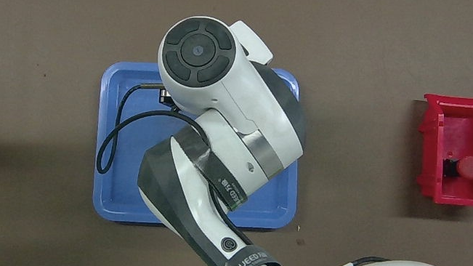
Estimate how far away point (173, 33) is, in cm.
45.4
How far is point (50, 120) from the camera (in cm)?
85.4
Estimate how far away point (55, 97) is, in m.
0.867
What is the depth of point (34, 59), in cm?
87.3
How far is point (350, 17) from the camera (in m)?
0.881
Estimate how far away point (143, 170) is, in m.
0.480
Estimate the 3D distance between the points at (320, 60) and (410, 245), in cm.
34.7
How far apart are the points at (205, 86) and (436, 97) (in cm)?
55.5
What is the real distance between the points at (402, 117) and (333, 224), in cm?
21.9
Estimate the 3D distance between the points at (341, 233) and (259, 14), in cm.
40.2
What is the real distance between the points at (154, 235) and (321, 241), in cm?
28.2
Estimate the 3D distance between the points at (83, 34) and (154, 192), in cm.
49.8
